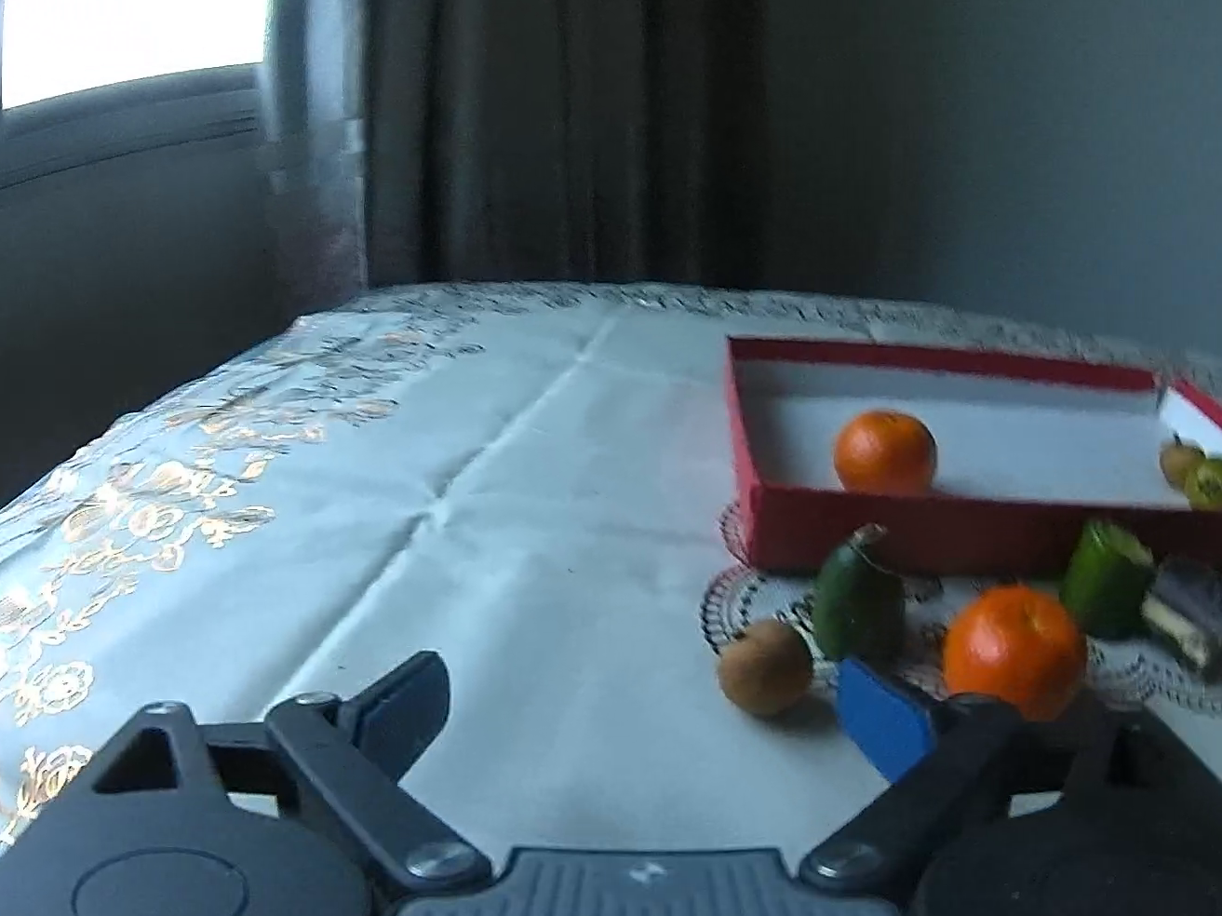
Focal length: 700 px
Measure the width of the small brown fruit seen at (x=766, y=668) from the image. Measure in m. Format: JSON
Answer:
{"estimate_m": 0.026}
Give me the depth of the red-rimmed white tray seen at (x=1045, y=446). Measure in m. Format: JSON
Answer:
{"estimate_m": 0.339}
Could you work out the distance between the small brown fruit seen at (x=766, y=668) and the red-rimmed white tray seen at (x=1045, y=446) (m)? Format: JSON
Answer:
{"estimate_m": 0.258}
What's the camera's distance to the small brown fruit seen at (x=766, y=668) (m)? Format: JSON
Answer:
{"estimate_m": 0.180}
